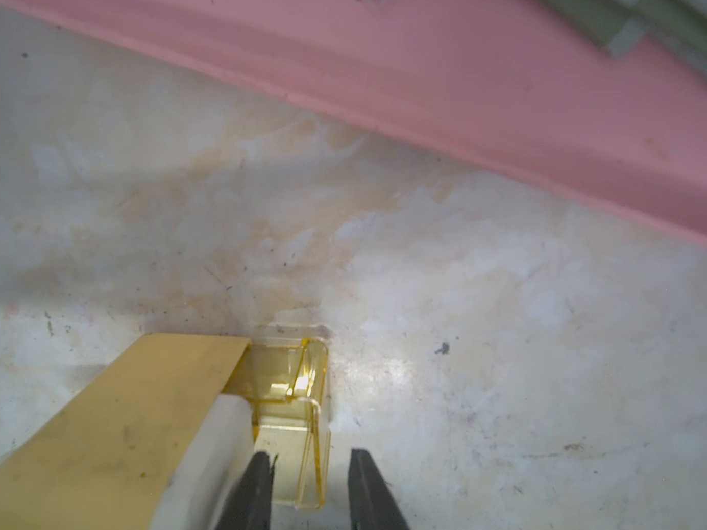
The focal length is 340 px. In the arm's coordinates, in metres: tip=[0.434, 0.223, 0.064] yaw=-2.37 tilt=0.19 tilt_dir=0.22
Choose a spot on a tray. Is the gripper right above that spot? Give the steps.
Tray: pixel (295, 377)
Spot straight below the gripper: (335, 345)
Error right in the picture ≈ -0.013 m
Error up in the picture ≈ -0.007 m
Picture right, in the arm's axes = (cos(yaw), sin(yaw)) = (cos(-2.37), sin(-2.37)) = (-0.717, -0.697)
Picture up, in the arm's axes = (-sin(yaw), cos(yaw)) = (0.697, -0.717)
Move = error right · picture right + error up · picture up = -0.013 · (-0.717, -0.697) + (-0.007) · (0.697, -0.717) = (0.004, 0.014) m
Goal = tip + move = (0.434, 0.223) + (0.004, 0.014) = (0.438, 0.237) m
Distance to move = √(0.004² + 0.014²) = 0.015 m
Lined up (within 0.02 m)? 0.015 < 0.02, so yes
